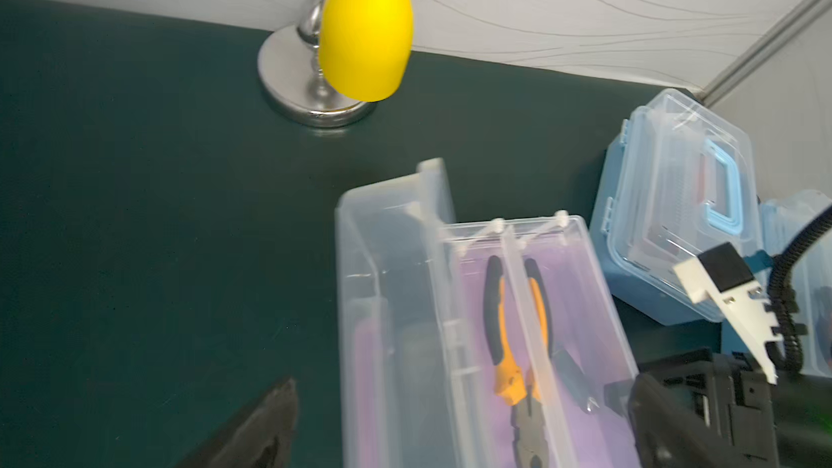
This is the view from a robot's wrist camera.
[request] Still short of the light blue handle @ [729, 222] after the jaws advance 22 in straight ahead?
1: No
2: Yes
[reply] 1
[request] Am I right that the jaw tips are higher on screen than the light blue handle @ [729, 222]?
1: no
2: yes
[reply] 1
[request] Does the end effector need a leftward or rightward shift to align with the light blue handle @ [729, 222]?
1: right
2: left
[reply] 1
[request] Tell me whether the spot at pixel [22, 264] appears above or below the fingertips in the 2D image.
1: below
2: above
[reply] 2
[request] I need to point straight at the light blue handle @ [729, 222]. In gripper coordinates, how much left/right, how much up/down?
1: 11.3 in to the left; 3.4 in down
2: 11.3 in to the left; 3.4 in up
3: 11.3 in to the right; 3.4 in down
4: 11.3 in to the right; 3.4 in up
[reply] 3
